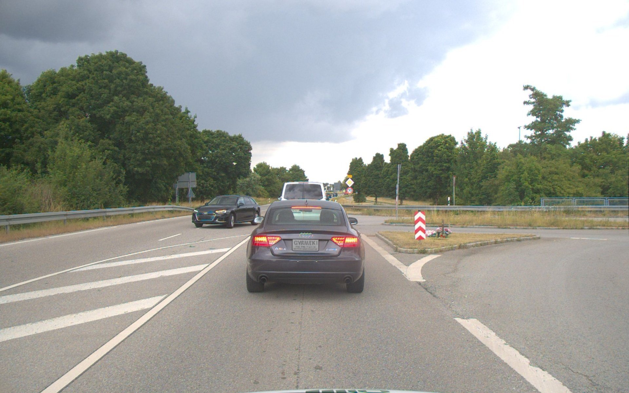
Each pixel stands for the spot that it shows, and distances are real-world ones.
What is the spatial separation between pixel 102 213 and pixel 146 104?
1660 centimetres

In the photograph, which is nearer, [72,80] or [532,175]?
[532,175]

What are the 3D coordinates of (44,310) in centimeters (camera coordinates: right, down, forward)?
(-359, 145, 688)

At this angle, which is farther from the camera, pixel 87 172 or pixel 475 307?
pixel 87 172

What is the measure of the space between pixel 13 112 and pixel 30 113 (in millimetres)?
3111

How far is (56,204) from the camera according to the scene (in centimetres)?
2412

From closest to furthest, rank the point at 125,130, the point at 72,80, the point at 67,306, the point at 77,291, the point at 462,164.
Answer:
1. the point at 67,306
2. the point at 77,291
3. the point at 125,130
4. the point at 72,80
5. the point at 462,164

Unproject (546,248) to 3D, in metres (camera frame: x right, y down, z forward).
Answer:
(6.68, 1.56, 15.60)

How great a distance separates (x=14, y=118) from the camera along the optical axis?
4120 cm

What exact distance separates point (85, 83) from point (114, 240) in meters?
28.7

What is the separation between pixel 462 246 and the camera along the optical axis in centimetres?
1519

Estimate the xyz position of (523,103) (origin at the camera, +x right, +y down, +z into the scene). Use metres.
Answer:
(17.48, -7.33, 45.36)

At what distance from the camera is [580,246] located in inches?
653

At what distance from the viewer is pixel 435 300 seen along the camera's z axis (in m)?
7.55

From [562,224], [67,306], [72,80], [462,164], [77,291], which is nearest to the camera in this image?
[67,306]

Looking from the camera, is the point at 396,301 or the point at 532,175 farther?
the point at 532,175

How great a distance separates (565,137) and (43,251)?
43.3 metres

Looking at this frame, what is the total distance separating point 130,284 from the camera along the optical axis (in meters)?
8.81

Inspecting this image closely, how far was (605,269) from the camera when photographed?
11230mm

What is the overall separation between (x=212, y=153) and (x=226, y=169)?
285cm

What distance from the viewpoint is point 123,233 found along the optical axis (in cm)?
1979

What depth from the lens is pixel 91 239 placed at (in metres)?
17.5

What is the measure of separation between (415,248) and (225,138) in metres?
63.3
